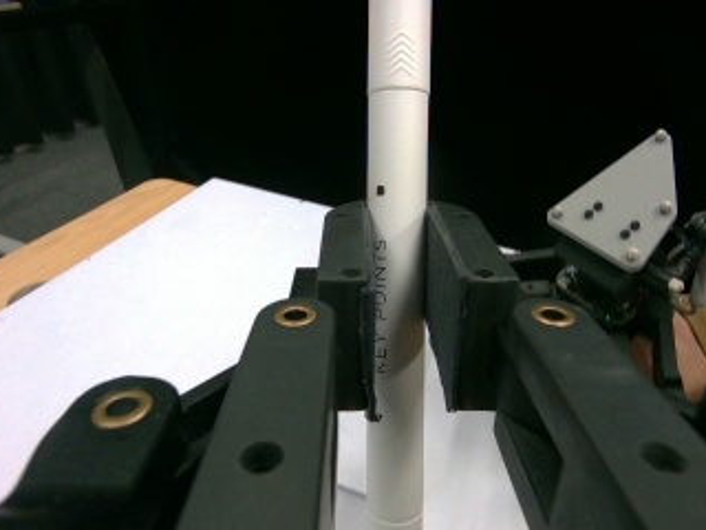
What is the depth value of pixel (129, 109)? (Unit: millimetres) 1353 millimetres
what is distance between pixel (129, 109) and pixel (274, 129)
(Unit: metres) 0.562 metres
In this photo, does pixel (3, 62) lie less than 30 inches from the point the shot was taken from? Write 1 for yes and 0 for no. 0
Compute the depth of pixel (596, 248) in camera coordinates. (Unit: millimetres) 233 millimetres
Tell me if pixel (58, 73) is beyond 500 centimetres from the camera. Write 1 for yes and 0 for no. 0
